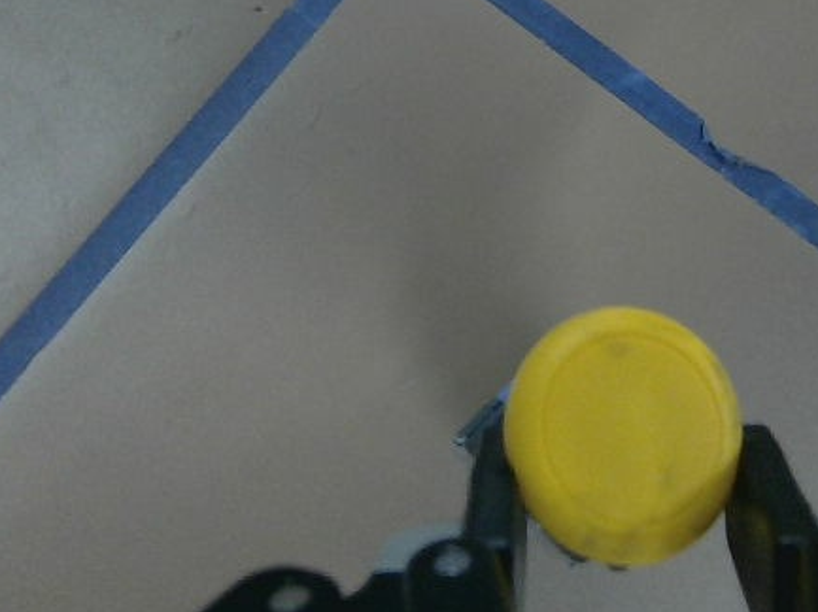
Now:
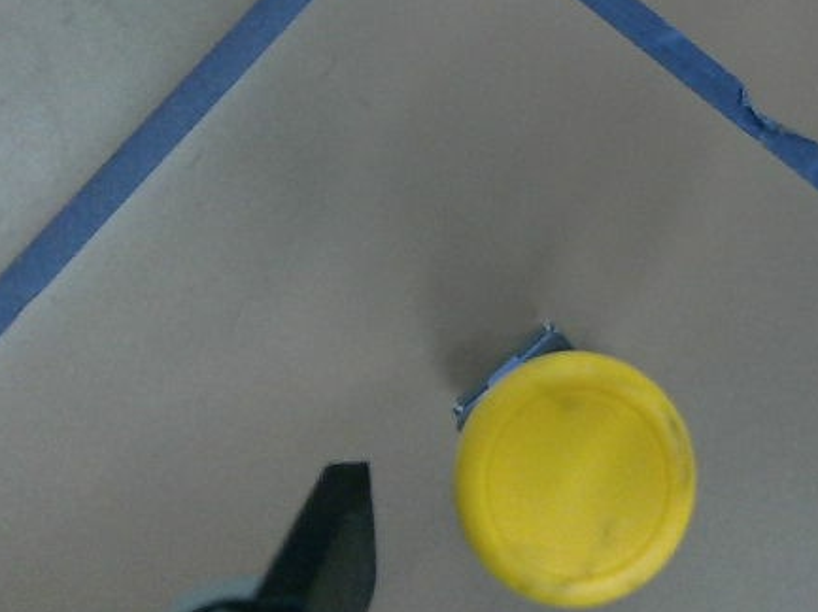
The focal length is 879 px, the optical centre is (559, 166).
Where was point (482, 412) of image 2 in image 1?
moved
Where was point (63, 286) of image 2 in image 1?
[69, 336]
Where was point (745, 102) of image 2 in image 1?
[706, 138]
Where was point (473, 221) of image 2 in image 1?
[456, 259]
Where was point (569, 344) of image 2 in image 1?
hidden
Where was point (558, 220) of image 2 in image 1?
[536, 254]
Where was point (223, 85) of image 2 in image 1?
[215, 139]
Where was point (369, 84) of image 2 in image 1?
[353, 133]
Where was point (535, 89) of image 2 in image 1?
[510, 132]
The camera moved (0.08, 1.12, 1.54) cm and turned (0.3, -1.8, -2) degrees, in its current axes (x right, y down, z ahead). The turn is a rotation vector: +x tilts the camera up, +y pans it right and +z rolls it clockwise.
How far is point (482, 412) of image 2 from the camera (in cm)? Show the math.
In image 1: it moved, so can't triangulate
Depth ≈ 13.9 cm
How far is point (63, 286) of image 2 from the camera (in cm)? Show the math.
In image 1: (69, 336)
Lens distortion: small
Without the rotation = (69, 336) rotated by (-0.3, 1.8, 2) degrees = (99, 321)
Disparity in x = 99 − 63 = 36 px
Pixels from centre = 99 − 559 = -460 px
Depth = (focal length × move right − pixels from centre × move ahead) / disparity = (879 × 0.08 − (-460) × 1.54) / 36 = (70.32 − (-708.4)) / 36 = 778.72 / 36 = 21.6 cm
